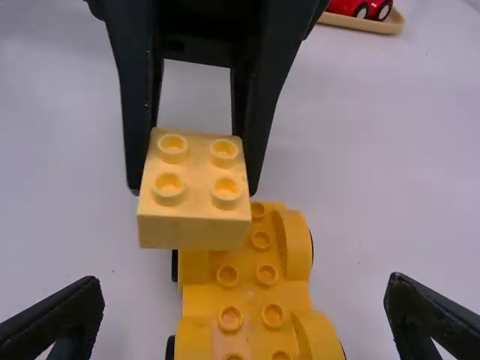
Q: fingertip offset to the held block at 193,191 in gripper frame (m)?
=> left by 0.015 m, up by 0.033 m, forward by 0.007 m
